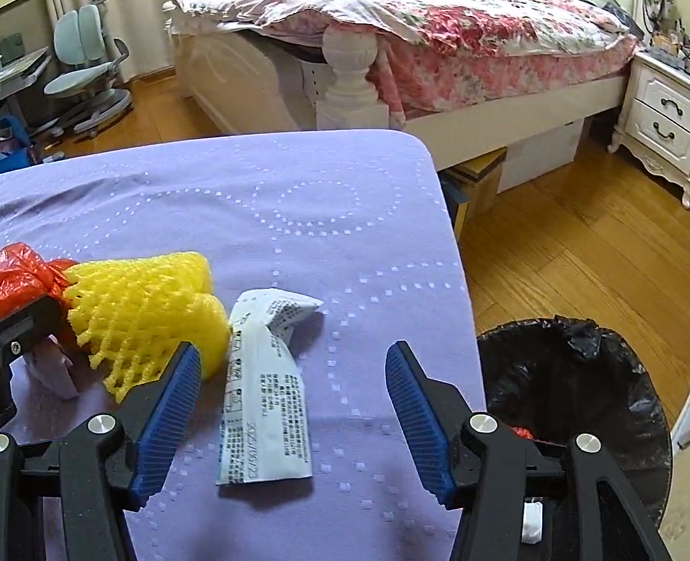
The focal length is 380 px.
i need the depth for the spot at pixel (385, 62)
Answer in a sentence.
The camera is separated from the spot at pixel (385, 62) by 56.0 cm.

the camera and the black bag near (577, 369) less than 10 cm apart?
No.

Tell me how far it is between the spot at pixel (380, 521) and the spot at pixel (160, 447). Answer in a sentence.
From the spot at pixel (380, 521) to the spot at pixel (160, 447) it is 8.8 cm.

